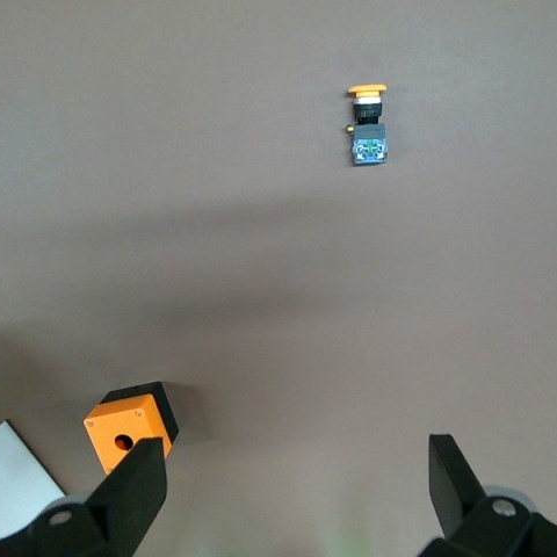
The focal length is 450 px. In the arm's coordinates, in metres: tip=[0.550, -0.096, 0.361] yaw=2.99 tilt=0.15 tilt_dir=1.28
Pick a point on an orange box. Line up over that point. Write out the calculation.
Orange box: pixel (129, 428)
Going straight down, the gripper lands at: (319, 250)
Offset right in the picture ≈ -0.218 m
Offset up in the picture ≈ -0.193 m
Picture right, in the arm's axes = (cos(yaw), sin(yaw)) = (cos(2.99), sin(2.99)) = (-0.989, 0.151)
Picture up, in the arm's axes = (-sin(yaw), cos(yaw)) = (-0.151, -0.989)
Move = offset right * picture right + offset up * picture up = -0.218 * (-0.989, 0.151) + (-0.193) * (-0.151, -0.989) = (0.245, 0.158) m
Goal = tip + move = (0.550, -0.096) + (0.245, 0.158) = (0.795, 0.062) m
Length of the move = sqrt(0.245^2 + 0.158^2) = 0.292 m
Lined up before moving (within 0.02 m)? 0.292 >= 0.02, so no
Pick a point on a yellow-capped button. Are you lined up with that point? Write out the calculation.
Yellow-capped button: pixel (367, 120)
Going straight down, the gripper lands at: (319, 250)
Offset right in the picture ≈ 0.050 m
Offset up in the picture ≈ 0.140 m
Picture right, in the arm's axes = (cos(yaw), sin(yaw)) = (cos(2.99), sin(2.99)) = (-0.989, 0.151)
Picture up, in the arm's axes = (-sin(yaw), cos(yaw)) = (-0.151, -0.989)
Move = offset right * picture right + offset up * picture up = 0.050 * (-0.989, 0.151) + 0.140 * (-0.151, -0.989) = (-0.071, -0.131) m
Goal = tip + move = (0.550, -0.096) + (-0.071, -0.131) = (0.479, -0.227) m
Length of the move = sqrt((-0.071)^2 + (-0.131)^2) = 0.149 m
Lined up (within 0.02 m)? 0.149 >= 0.02, so no
